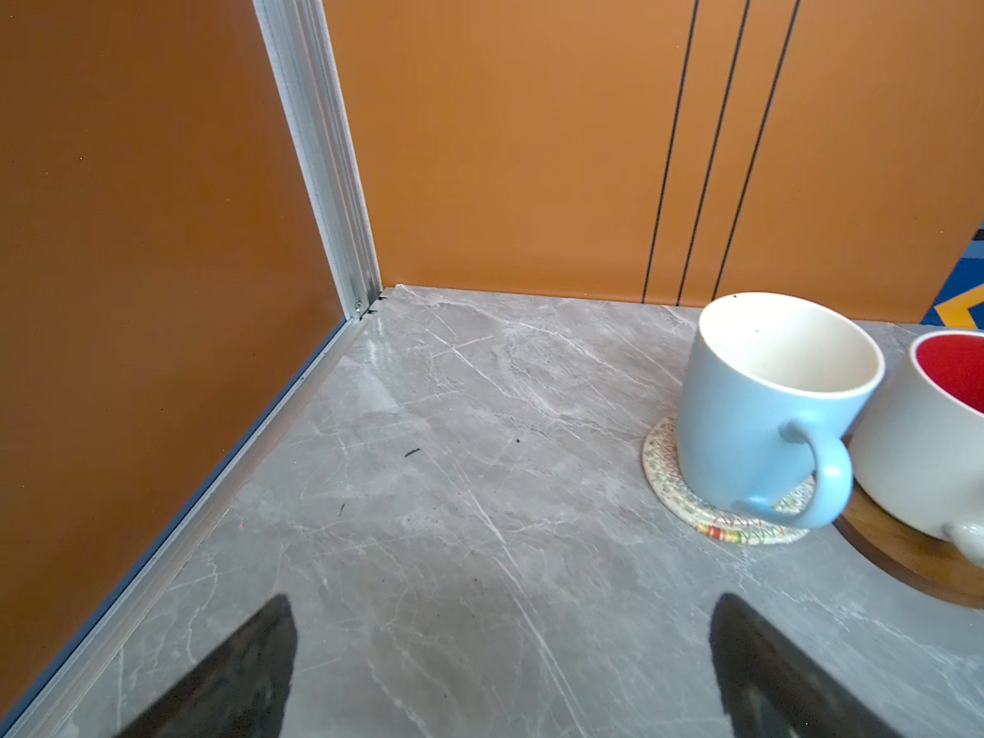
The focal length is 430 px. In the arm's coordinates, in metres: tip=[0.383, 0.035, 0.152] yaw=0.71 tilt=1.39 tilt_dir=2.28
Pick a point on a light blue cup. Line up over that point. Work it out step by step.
Light blue cup: pixel (763, 399)
Where the gripper would land: below the picture
Error right in the picture ≈ 0.120 m
Error up in the picture ≈ 0.104 m
Picture right, in the arm's axes = (cos(yaw), sin(yaw)) = (cos(0.71), sin(0.71)) = (0.758, 0.652)
Picture up, in the arm's axes = (-sin(yaw), cos(yaw)) = (-0.652, 0.758)
Move = error right × picture right + error up × picture up = 0.120 × (0.758, 0.652) + 0.104 × (-0.652, 0.758) = (0.023, 0.157) m
New position = tip + move = (0.383, 0.035) + (0.023, 0.157) = (0.406, 0.192) m
Length of the move = √(0.023² + 0.157²) = 0.159 m
Lined up before the move (within 0.02 m)? 0.159 ≥ 0.02, so no
